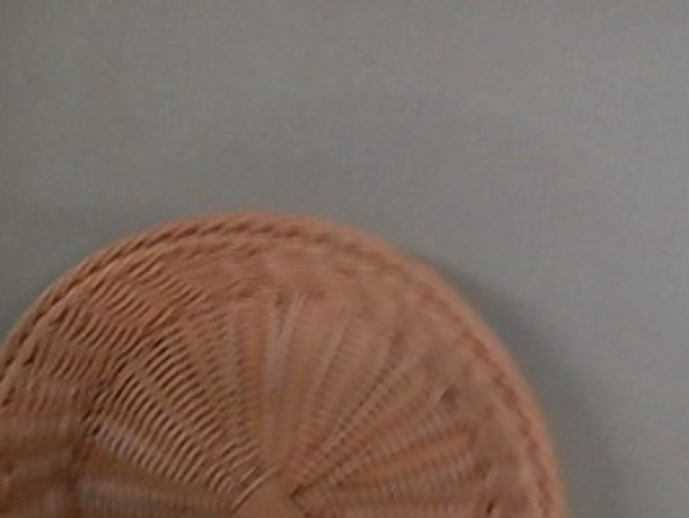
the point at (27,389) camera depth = 49.6 cm
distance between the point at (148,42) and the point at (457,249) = 19.1 cm
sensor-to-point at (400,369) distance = 48.4 cm
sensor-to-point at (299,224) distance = 45.4 cm
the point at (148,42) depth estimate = 52.8 cm
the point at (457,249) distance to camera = 49.1 cm
